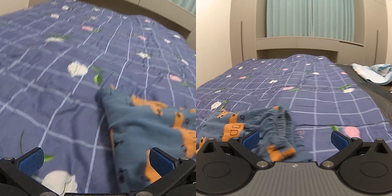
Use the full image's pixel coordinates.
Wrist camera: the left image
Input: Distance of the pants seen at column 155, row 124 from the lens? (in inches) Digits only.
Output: 7.5
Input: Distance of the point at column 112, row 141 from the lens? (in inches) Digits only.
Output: 7.3
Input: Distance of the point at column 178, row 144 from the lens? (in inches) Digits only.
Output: 7.1
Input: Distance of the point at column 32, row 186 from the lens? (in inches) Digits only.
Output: 2.5
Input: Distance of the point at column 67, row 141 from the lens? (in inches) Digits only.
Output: 7.4
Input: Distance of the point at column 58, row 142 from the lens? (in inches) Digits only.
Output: 7.2
